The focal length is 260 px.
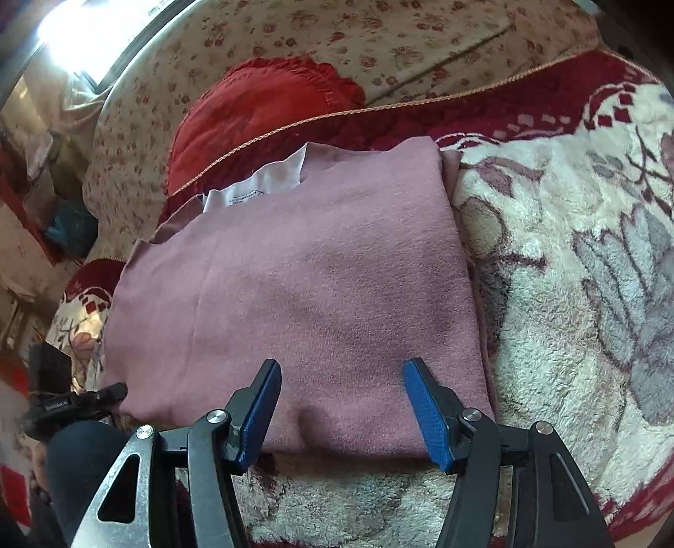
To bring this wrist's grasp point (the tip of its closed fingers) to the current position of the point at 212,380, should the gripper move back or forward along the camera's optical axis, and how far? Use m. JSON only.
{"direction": "forward", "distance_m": 0.021}

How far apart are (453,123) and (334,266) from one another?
0.268m

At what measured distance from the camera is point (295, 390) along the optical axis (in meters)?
0.127

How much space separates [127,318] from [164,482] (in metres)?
0.265

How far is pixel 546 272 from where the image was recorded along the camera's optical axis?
10.8 cm

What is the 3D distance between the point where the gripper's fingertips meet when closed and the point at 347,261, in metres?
0.057

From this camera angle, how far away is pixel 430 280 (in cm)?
11.4

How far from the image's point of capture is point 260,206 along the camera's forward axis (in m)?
0.219

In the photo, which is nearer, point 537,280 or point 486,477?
point 486,477

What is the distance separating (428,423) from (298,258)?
11.5 centimetres

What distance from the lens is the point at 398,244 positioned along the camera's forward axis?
0.413ft

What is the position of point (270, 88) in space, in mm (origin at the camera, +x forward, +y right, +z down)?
(278, -101, -308)

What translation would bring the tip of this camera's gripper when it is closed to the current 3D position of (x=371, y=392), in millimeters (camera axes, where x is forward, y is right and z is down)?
(-16, 14, 6)

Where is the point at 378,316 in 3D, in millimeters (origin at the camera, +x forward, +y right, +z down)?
(121, 19, 8)

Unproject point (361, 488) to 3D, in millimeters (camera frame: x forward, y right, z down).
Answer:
(104, 11, 94)

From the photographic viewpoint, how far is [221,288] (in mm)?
184

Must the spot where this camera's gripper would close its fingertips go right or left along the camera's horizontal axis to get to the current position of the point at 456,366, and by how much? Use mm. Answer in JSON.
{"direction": "right", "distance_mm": 48}

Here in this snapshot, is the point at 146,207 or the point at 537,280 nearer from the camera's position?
the point at 537,280

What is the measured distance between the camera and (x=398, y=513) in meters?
0.091

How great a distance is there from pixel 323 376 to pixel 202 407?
0.090m

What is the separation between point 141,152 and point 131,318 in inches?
22.92

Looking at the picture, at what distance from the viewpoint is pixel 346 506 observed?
101 millimetres

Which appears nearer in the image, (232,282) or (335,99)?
(232,282)

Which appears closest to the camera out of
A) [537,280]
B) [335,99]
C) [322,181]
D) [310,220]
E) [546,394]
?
[546,394]

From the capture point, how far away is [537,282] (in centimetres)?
10.8

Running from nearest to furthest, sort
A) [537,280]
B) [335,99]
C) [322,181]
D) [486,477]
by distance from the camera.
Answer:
[486,477] < [537,280] < [322,181] < [335,99]

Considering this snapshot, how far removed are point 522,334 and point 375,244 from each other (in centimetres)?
8.9
